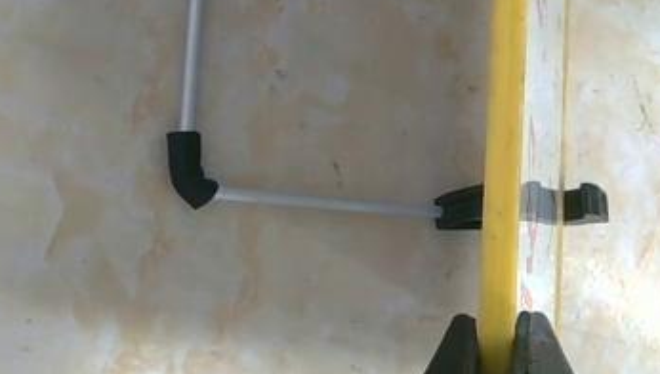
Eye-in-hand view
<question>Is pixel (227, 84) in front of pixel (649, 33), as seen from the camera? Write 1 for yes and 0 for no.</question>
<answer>1</answer>
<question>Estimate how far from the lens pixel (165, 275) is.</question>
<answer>287 mm</answer>
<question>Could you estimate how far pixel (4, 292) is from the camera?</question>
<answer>267 mm</answer>
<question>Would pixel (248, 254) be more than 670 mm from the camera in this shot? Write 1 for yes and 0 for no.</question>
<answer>0</answer>
